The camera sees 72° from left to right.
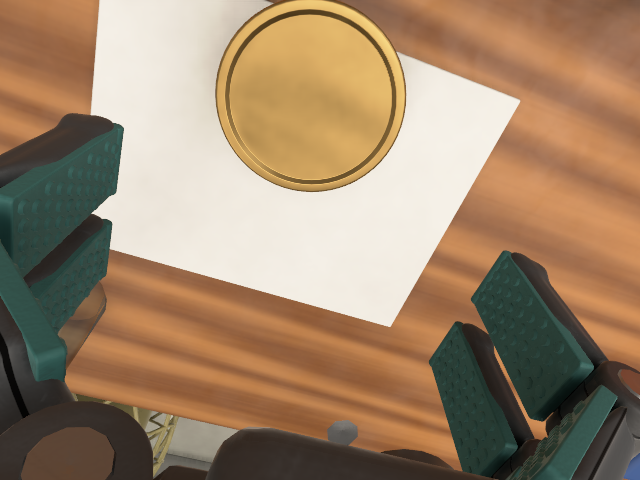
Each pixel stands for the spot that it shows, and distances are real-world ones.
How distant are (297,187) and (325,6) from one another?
0.088 metres

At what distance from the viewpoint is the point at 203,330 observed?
1.363ft

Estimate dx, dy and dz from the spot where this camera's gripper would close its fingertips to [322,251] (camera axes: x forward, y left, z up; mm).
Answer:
(229, -8, -3)

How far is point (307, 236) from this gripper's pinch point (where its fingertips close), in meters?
0.222

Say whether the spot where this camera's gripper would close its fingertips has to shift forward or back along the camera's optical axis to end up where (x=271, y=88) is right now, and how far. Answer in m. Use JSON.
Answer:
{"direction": "forward", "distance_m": 0.078}

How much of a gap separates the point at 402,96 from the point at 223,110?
8.8cm

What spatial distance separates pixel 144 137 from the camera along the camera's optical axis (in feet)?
1.037

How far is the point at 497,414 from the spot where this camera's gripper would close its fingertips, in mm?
69

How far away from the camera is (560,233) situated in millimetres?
357

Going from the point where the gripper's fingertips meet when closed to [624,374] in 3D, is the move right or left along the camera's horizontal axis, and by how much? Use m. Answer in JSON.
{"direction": "right", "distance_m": 0.071}

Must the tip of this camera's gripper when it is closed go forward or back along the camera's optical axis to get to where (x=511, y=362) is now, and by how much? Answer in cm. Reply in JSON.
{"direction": "back", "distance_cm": 2.1}

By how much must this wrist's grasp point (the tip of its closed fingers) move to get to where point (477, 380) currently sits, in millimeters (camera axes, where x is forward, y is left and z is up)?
(-9, -52, -34)

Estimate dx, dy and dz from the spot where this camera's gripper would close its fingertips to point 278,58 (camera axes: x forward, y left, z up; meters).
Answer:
(0.071, 0.014, 0.092)

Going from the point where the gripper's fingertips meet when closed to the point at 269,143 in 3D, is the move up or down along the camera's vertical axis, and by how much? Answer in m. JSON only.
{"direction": "up", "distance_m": 0.057}

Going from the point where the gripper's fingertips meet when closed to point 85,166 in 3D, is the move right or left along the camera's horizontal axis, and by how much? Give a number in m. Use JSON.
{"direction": "left", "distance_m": 0.047}

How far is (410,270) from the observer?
14.72 inches

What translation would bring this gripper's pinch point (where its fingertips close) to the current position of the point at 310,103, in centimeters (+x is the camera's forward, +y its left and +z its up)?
(8.2, -0.1, 7.4)

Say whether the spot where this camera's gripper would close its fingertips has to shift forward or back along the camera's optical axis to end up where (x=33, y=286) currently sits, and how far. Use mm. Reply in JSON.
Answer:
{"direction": "back", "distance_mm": 36}

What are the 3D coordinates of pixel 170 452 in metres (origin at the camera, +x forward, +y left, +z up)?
(1.742, 0.595, -0.846)

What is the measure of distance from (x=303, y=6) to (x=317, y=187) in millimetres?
87
